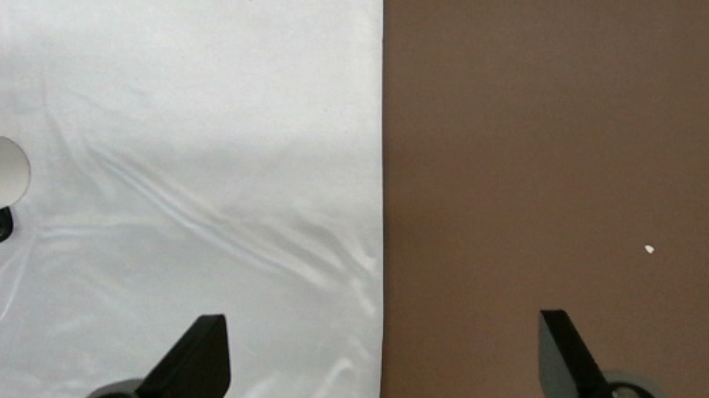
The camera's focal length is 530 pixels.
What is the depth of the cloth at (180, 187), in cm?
62.5
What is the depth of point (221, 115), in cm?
60.0
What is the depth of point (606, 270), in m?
0.599
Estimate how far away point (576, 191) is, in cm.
59.4
